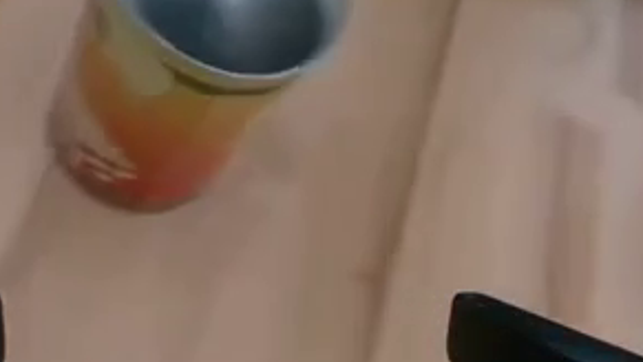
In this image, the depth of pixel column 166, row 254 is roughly 257 mm.
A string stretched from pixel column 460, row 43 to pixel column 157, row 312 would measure 208 mm.
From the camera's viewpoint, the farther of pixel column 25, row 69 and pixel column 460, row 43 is pixel column 460, row 43.
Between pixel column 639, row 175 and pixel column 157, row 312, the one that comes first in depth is pixel column 157, row 312.
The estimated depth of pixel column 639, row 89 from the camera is 418 mm.
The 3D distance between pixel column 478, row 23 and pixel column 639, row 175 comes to 109 mm.
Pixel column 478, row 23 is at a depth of 382 mm.
